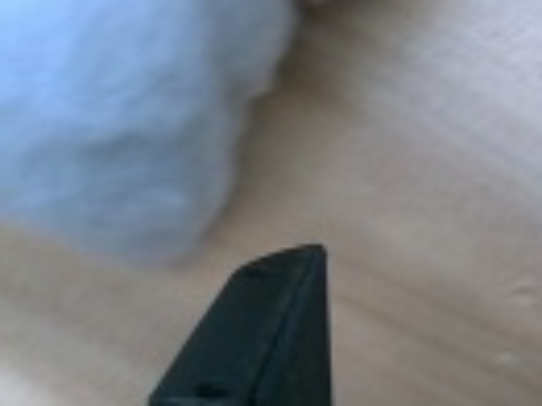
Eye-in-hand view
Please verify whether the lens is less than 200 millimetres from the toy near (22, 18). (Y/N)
Y
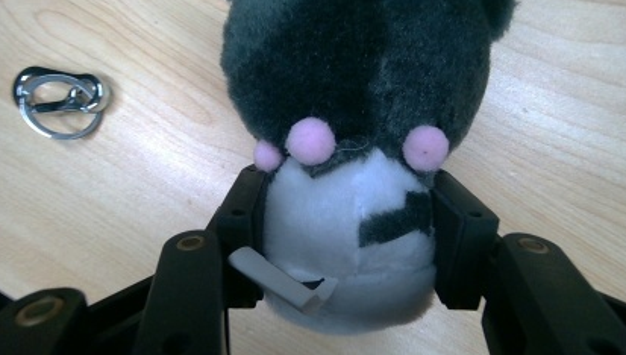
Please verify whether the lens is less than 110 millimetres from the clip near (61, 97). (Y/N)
N
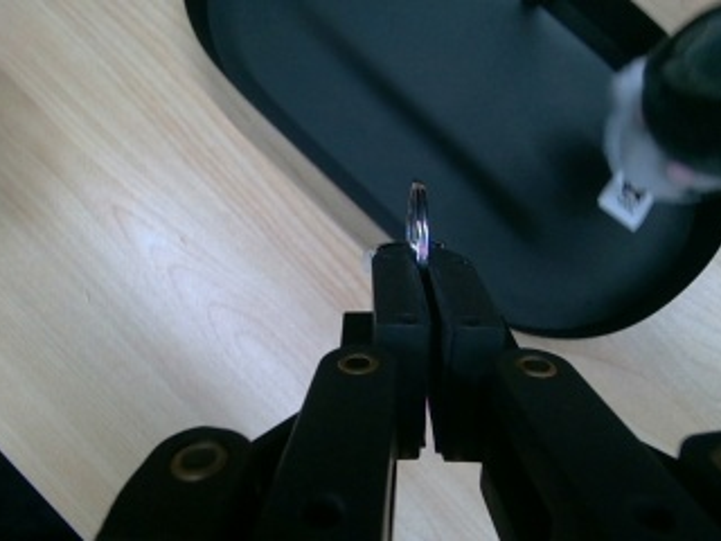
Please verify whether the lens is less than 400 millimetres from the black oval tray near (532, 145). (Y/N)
Y
